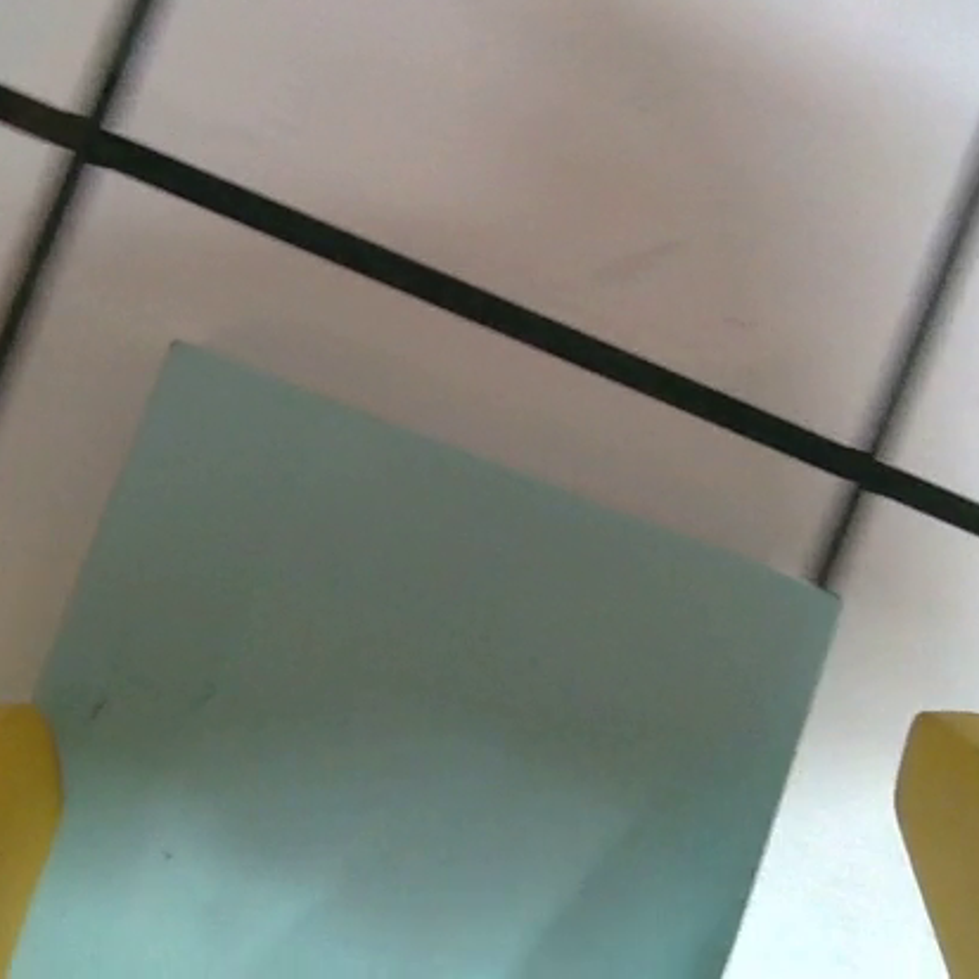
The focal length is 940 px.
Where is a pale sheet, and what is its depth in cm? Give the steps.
Location: (420, 743)
Edges: (56, 643), (742, 907)
Span in pixels = sqrt((742 - 56)^2 + (907 - 643)^2) = 735 px
Physical span ≈ 7.5 cm
Depth = focal length * physical span / span in pixels = 940 * 7.5 / 735 = 9.6 cm
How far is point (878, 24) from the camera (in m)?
0.113
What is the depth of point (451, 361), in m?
0.108
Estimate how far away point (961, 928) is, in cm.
8.4
